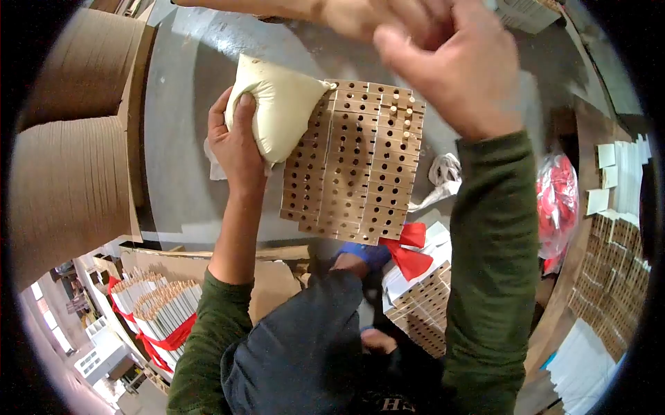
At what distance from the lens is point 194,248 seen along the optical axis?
62.0 cm

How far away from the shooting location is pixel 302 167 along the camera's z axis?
0.962ft

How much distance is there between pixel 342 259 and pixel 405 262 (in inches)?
7.10

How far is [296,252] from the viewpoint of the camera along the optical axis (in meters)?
0.468

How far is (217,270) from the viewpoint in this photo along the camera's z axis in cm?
26.3

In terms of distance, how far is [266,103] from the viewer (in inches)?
7.67

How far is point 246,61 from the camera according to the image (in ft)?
0.621

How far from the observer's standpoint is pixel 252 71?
18.8cm

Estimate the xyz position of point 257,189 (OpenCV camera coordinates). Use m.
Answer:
(-0.094, -0.028, 0.253)

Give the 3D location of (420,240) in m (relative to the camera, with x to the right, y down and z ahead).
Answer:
(0.146, 0.048, 0.335)

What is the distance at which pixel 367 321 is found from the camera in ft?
1.815

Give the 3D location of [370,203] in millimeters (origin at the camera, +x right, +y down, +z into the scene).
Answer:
(49, -11, 288)

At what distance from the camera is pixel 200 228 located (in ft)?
1.995
